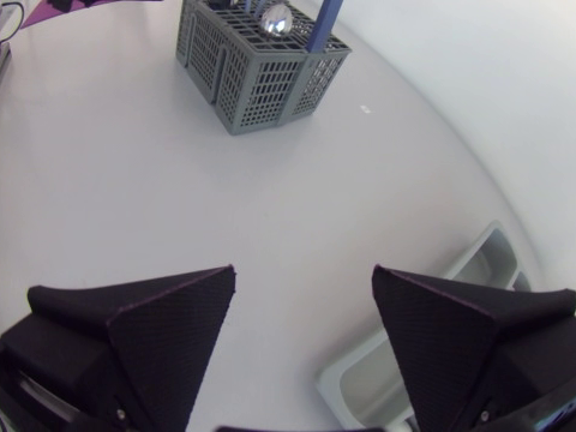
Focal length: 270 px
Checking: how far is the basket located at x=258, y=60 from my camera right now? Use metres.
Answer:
~0.223 metres
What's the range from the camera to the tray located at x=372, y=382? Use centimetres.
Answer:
~22.4 centimetres
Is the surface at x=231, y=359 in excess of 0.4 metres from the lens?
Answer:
nope
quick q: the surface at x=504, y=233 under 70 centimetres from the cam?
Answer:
yep
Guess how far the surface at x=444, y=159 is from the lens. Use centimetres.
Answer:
~46.3 centimetres
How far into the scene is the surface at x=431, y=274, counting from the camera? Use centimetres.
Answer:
~31.2 centimetres
